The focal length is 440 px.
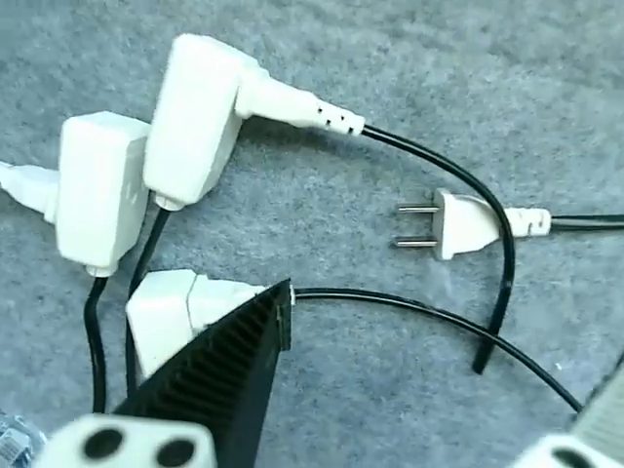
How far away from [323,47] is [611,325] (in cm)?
15.2

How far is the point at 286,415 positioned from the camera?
201mm

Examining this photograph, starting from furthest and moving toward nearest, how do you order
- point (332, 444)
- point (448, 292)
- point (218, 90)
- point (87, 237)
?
point (332, 444)
point (448, 292)
point (87, 237)
point (218, 90)

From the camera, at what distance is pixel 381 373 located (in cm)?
19.0

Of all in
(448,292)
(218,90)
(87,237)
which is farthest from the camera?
(448,292)

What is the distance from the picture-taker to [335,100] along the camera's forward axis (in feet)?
0.500

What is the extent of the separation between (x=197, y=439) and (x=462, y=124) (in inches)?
5.02

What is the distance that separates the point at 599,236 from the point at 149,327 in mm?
166

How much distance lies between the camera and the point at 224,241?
6.82 inches

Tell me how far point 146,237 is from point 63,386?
9.1cm

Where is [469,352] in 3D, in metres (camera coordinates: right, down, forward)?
(0.065, 0.048, 0.183)

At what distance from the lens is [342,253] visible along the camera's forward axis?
0.171m

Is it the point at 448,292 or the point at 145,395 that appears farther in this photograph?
the point at 448,292

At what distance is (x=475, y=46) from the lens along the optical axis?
143 mm

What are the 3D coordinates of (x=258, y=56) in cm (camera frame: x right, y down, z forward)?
(-1.8, -6.0, 14.8)

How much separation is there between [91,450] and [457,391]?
0.157 m

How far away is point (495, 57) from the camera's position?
144mm

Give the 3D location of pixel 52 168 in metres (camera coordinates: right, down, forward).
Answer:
(-0.098, -0.025, 0.167)

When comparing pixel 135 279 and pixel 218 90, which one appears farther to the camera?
pixel 135 279

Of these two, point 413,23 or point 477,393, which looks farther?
point 477,393

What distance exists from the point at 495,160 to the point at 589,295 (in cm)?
6.7

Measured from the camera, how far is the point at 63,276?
185 millimetres

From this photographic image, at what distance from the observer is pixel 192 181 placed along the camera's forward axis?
0.136 metres
